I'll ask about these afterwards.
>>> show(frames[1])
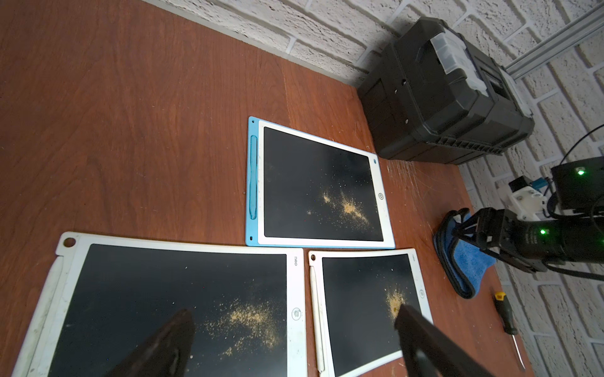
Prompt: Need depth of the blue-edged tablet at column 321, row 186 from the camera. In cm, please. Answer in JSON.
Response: {"result_cm": 35.6}

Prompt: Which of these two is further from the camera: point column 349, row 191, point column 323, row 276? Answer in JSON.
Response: {"result": "point column 349, row 191"}

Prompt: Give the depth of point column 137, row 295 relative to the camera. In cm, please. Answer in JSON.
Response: {"result_cm": 20.4}

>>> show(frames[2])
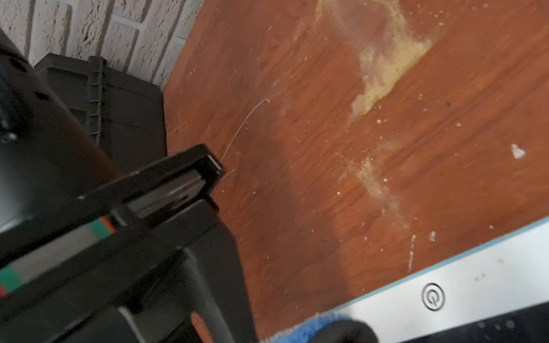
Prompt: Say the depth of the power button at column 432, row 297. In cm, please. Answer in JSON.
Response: {"result_cm": 18.2}

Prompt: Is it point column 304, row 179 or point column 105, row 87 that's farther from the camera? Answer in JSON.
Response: {"result": "point column 105, row 87"}

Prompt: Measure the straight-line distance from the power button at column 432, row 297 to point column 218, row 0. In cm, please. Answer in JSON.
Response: {"result_cm": 43.9}

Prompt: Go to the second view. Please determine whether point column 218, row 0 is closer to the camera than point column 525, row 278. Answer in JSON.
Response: {"result": false}

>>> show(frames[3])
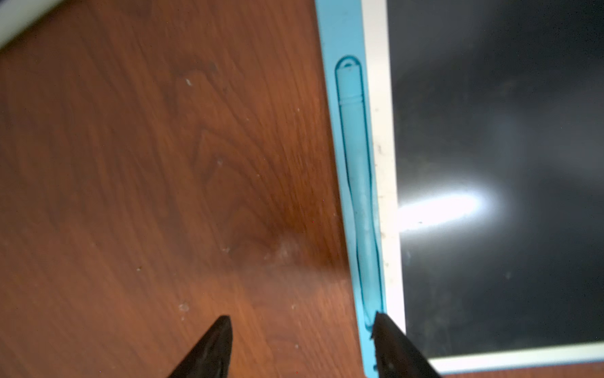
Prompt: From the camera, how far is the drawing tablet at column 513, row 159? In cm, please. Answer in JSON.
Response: {"result_cm": 9.5}

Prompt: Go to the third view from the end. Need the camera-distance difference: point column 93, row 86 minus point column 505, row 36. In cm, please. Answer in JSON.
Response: {"result_cm": -25.1}

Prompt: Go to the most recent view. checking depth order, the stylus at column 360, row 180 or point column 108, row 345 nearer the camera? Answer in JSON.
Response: {"result": "stylus at column 360, row 180"}

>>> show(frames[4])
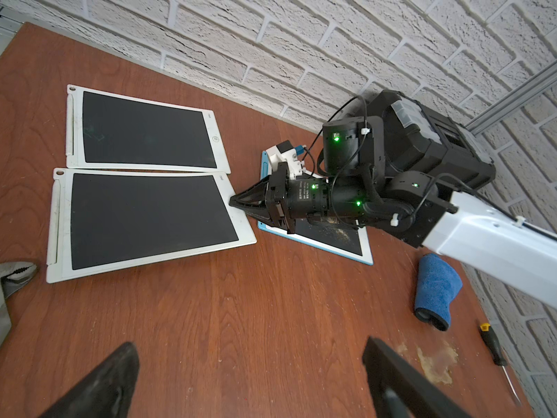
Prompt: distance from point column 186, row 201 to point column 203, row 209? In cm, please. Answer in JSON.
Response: {"result_cm": 2.8}

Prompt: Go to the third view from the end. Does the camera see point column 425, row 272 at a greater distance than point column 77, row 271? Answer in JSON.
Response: {"result": true}

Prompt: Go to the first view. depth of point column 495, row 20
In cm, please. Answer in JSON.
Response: {"result_cm": 45.9}

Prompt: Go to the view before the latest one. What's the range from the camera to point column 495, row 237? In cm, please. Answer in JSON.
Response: {"result_cm": 10.5}

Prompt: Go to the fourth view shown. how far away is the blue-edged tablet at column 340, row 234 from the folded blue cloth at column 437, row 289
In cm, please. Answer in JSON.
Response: {"result_cm": 23.0}

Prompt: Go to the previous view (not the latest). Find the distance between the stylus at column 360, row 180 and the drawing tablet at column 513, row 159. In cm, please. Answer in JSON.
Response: {"result_cm": 6.4}

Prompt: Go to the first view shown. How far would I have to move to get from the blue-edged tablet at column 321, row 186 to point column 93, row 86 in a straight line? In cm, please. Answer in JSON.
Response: {"result_cm": 31.6}

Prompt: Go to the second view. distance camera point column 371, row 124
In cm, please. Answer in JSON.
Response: {"result_cm": 23.9}

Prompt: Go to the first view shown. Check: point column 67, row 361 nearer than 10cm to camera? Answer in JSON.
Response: {"result": false}

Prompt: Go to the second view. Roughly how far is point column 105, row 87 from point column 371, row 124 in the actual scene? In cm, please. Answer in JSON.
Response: {"result_cm": 45.1}

